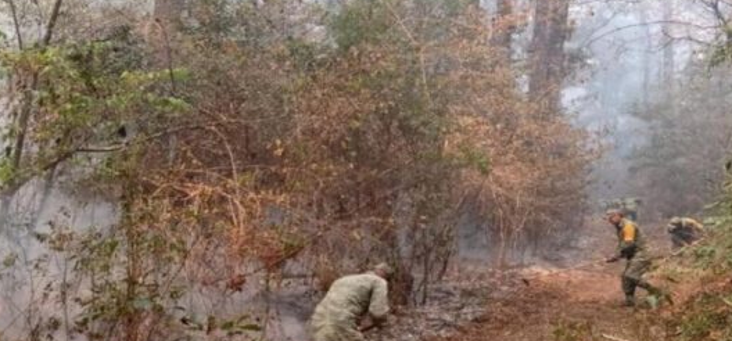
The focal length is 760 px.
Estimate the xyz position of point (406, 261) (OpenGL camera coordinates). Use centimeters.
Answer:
(67, -148, -1232)

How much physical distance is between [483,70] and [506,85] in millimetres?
619

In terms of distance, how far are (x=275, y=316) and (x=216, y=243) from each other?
208 cm

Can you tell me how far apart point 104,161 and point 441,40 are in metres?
7.53

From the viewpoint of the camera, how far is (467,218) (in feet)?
50.6

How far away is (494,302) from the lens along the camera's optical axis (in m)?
12.8

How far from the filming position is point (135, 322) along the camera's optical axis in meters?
6.39

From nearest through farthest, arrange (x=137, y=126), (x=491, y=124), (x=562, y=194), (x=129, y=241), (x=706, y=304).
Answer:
(x=129, y=241) < (x=706, y=304) < (x=137, y=126) < (x=491, y=124) < (x=562, y=194)

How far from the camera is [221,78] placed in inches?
420

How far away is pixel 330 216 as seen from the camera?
10.2 metres

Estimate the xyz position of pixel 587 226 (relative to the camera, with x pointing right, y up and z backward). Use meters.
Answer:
(6.92, -1.76, -23.70)

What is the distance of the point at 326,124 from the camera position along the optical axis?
1021 cm

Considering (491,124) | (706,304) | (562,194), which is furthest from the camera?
(562,194)

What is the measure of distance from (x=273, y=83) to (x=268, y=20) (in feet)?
7.42

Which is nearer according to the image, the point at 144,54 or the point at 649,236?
the point at 144,54

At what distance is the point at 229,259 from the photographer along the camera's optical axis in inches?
289

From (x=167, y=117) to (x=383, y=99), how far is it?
10.3 feet

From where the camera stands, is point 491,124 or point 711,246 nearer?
point 711,246

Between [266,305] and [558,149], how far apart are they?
11087 millimetres

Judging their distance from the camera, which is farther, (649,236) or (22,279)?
(649,236)

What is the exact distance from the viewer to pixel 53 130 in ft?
23.3

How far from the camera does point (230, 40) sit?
1147 centimetres

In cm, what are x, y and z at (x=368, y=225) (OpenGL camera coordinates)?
(3, -80, -1109)
